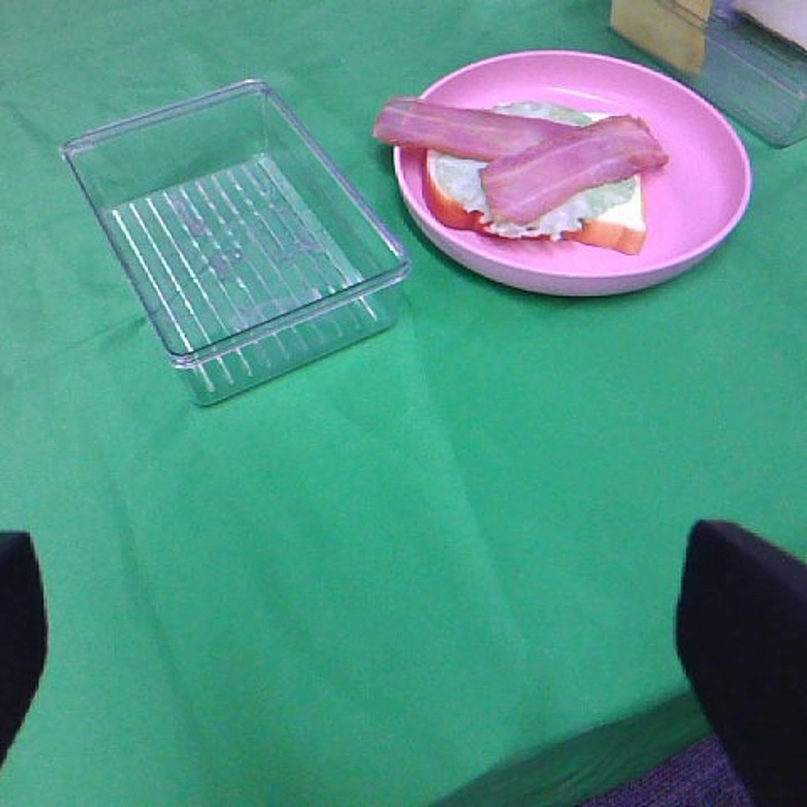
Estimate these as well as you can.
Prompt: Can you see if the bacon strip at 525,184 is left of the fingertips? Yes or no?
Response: No

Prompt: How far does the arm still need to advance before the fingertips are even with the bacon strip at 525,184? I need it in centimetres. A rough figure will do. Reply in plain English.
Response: In the pointing direction, the distance still to close between the jaws and the bacon strip at 525,184 is 38 centimetres.

